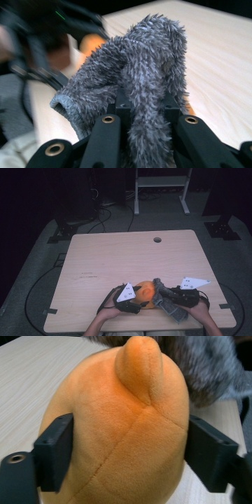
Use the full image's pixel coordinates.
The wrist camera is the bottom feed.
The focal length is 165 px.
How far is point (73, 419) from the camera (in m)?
0.09
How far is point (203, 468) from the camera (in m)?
0.07
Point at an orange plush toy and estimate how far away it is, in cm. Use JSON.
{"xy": [122, 432], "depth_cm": 7.4}
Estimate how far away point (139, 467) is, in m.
0.07
